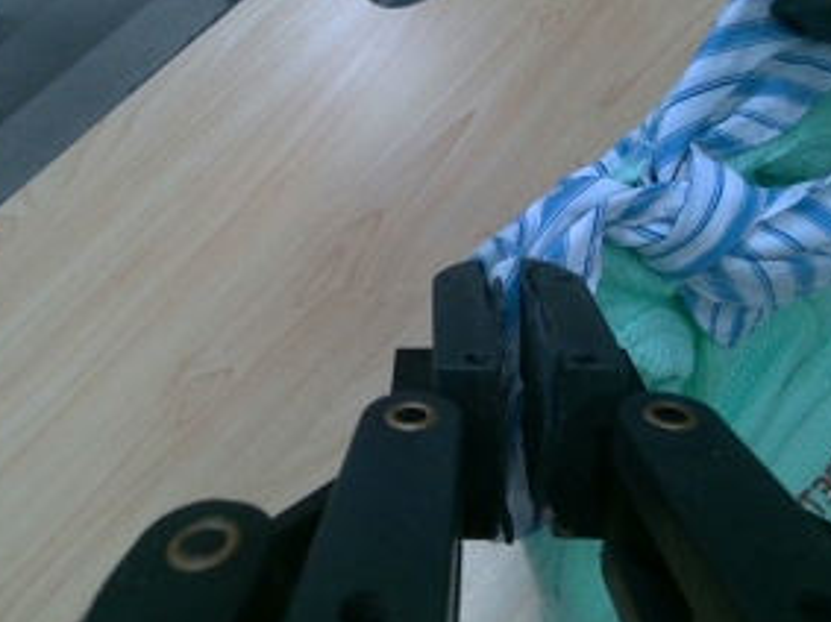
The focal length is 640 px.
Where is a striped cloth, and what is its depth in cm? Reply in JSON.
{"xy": [750, 242], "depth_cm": 10.8}
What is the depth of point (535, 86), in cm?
32.3
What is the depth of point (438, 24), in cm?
35.7
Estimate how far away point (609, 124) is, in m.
0.30
